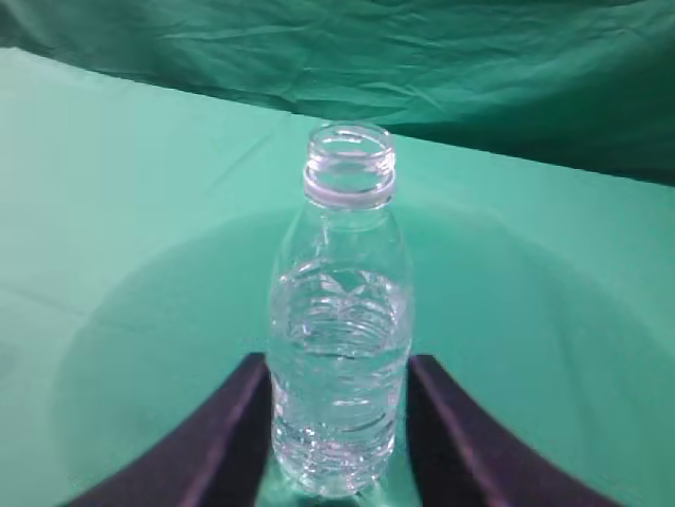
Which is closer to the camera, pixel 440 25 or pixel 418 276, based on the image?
pixel 418 276

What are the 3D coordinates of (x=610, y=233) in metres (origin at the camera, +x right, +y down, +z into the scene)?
(0.221, -0.001, 0.426)

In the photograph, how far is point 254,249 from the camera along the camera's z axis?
40.4 cm

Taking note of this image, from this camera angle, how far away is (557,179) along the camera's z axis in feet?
1.635

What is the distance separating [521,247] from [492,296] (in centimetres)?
6.6

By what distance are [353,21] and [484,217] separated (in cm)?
27.1

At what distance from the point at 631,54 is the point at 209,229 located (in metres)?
0.411

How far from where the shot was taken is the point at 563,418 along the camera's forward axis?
0.288m

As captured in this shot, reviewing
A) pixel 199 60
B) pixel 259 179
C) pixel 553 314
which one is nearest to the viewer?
pixel 553 314

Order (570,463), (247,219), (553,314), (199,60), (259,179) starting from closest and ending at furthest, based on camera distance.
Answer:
1. (570,463)
2. (553,314)
3. (247,219)
4. (259,179)
5. (199,60)

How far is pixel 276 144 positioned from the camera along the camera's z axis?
21.59 inches

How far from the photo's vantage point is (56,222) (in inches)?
16.61

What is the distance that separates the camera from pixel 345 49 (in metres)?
0.586

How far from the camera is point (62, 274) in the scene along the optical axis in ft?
1.222

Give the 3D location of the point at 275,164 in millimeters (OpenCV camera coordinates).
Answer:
(-63, -70, 513)

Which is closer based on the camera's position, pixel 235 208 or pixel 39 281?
pixel 39 281

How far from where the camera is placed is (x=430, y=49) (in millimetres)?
550

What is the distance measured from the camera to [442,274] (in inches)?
15.21

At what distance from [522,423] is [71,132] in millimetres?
511

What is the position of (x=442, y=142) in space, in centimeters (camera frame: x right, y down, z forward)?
(11.6, -10.5, 58.3)

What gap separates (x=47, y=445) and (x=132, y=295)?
0.371ft

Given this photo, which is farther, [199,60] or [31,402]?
[199,60]

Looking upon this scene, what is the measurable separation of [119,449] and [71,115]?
1.442ft
